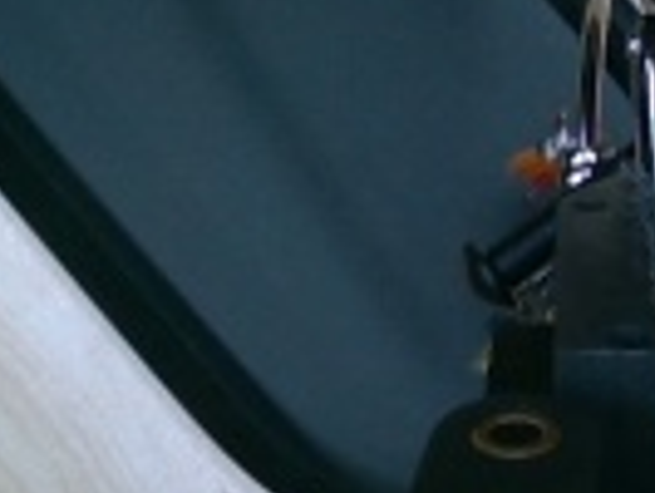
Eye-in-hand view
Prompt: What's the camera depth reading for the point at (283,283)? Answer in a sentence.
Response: Along the camera's viewing axis, the point at (283,283) is 31.5 cm out.

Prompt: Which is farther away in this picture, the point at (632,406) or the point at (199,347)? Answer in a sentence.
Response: Of the pair the point at (632,406) and the point at (199,347), the one farther out is the point at (199,347).

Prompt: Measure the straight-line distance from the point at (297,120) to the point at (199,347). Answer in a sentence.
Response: The segment joining the point at (297,120) and the point at (199,347) has a length of 7.0 cm.

